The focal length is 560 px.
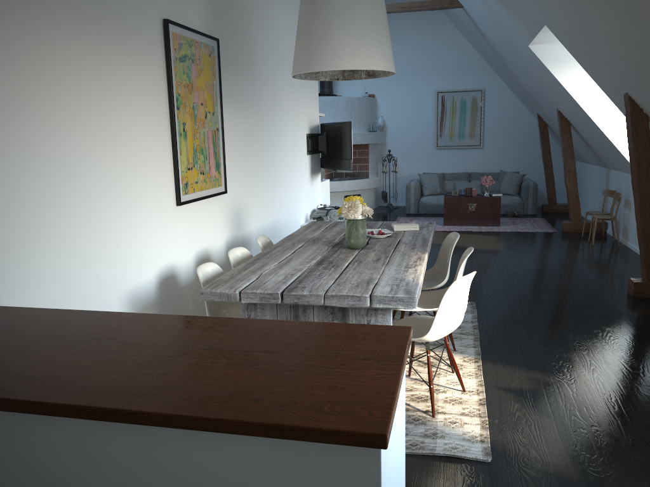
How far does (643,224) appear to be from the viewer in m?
5.12

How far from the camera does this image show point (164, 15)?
3.57 m

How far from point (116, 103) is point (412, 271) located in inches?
74.5

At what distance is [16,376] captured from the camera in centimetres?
159

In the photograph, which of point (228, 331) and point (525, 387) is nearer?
point (228, 331)

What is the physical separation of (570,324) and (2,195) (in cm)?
410

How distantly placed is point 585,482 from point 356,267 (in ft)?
5.23

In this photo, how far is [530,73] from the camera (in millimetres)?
8150

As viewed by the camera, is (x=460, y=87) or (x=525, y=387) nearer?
(x=525, y=387)

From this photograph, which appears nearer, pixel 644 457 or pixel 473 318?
pixel 644 457

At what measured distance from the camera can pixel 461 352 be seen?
4.02 m

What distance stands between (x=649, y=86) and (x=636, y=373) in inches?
88.9

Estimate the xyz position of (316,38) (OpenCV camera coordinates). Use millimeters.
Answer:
(-53, -1261, 3468)

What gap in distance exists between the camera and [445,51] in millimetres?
11495

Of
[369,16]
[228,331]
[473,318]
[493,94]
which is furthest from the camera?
[493,94]

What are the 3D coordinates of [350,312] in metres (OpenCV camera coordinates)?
(0.14, 0.37, 3.01)

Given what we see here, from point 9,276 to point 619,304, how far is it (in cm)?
481

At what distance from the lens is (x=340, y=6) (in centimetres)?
341

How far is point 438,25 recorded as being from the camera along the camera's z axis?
11.4 metres

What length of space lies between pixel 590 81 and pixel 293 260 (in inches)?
206

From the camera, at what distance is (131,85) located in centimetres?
321

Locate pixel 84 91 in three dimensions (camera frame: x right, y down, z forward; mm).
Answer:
(-1202, -759, 2809)

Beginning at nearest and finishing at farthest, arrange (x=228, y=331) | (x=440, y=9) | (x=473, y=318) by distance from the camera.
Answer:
1. (x=228, y=331)
2. (x=473, y=318)
3. (x=440, y=9)
